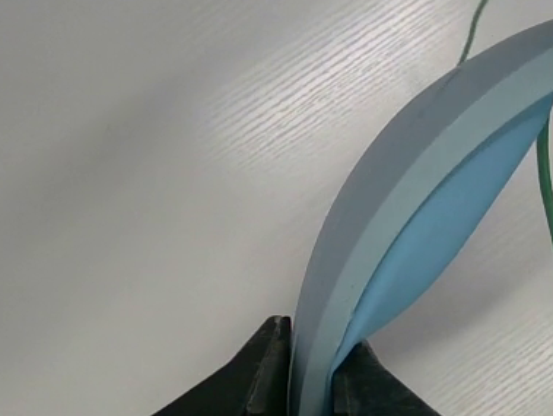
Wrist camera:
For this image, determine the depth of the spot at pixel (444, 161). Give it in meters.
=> 0.103
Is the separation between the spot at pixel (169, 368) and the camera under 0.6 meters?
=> Yes
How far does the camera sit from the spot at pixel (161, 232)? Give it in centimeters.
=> 36.6
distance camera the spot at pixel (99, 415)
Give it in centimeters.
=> 35.3
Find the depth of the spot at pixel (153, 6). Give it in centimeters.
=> 38.2
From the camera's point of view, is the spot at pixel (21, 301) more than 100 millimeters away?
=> Yes
